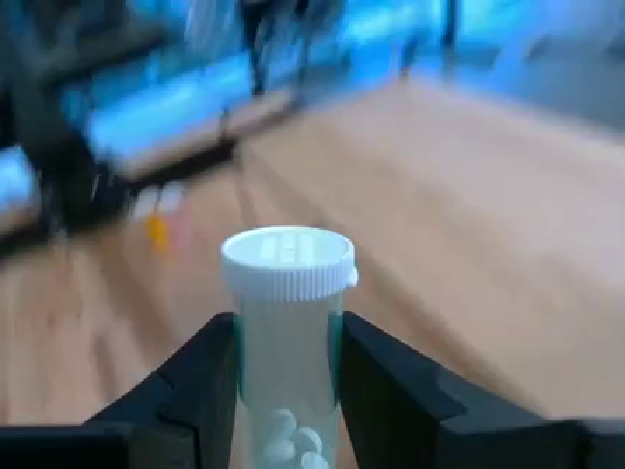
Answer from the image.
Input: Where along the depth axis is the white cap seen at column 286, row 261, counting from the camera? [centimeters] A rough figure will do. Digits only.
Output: 9
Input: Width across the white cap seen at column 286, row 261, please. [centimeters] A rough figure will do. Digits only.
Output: 3
